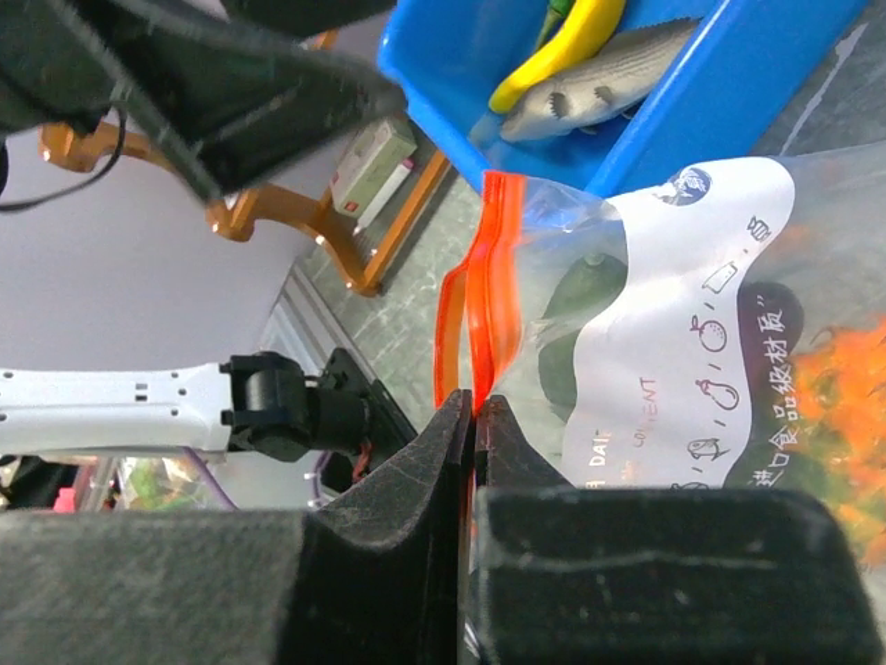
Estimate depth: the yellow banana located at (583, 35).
46.6 cm
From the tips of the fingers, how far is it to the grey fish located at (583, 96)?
35.1 cm
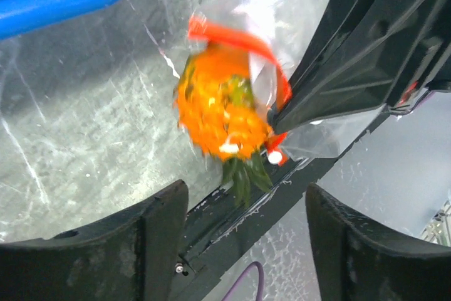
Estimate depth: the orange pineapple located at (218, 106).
15.9 cm
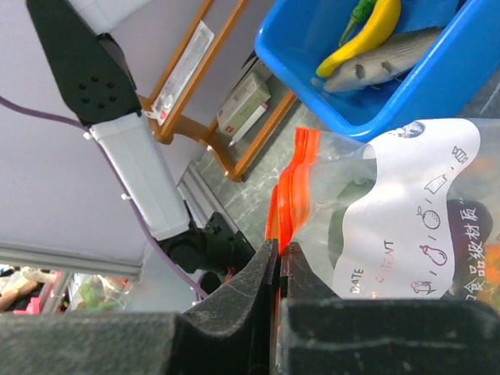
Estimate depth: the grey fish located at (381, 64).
46.2 cm
